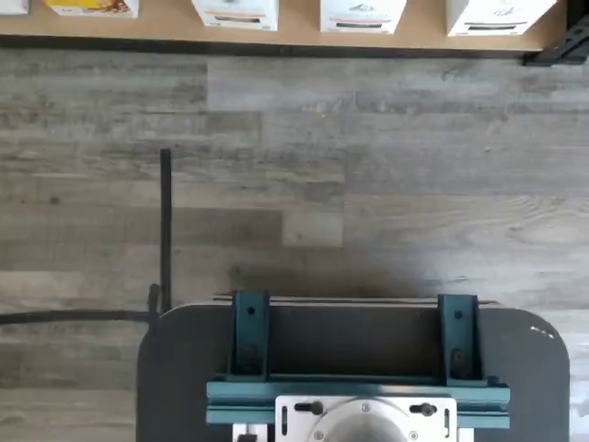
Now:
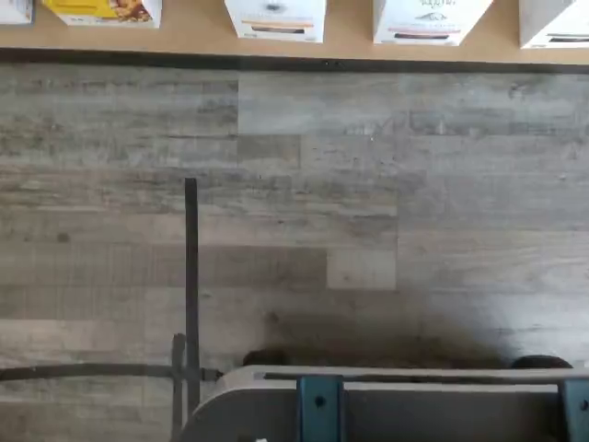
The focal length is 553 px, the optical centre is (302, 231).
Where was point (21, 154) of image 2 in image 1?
[19, 128]
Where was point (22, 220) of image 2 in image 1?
[19, 185]
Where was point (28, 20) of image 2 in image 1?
[25, 11]
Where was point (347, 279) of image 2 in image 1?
[301, 237]
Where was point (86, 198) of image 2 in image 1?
[75, 166]
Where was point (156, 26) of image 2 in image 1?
[135, 16]
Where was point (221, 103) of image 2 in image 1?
[192, 84]
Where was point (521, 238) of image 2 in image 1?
[451, 202]
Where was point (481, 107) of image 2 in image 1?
[418, 88]
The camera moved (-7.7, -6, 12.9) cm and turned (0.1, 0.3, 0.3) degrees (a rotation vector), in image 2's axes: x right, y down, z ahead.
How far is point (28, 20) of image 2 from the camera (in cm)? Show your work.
Match in image 1: (25, 11)
Lens distortion: small
Without the rotation = (25, 11) rotated by (-0.1, -0.3, -0.3) degrees = (20, 13)
Parallax in x = 20 - 28 = -8 px, too small to triangulate
Depth ~ 78.0 cm
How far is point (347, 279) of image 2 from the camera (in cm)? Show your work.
Match in image 1: (301, 237)
Lens distortion: small
Without the rotation = (301, 237) rotated by (-0.1, -0.3, -0.3) degrees = (298, 238)
Parallax in x = 298 - 347 = -49 px
Pixels from centre = 298 - 302 = -4 px
Depth = (focal length * move right - pixels from centre * move ahead) / parallax = (553 * (-7.7) - (-4) * 12.9) / (-49) = (-4258.1 - (-51.6)) / (-49) = -4206.5 / (-49) = 85.8 cm
